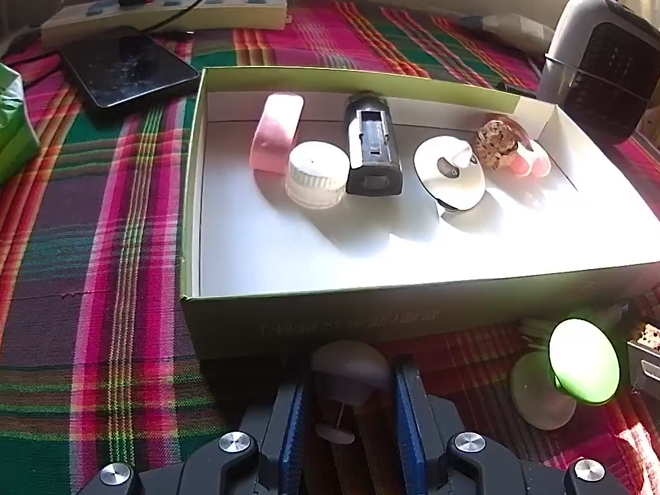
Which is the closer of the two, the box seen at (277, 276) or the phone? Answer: The box.
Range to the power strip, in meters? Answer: Approximately 0.303 metres.
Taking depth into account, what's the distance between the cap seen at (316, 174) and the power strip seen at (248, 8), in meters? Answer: Approximately 0.256 metres.
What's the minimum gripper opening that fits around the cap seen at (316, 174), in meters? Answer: Approximately 0.026 metres.
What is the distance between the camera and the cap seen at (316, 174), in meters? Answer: Approximately 0.163 metres.
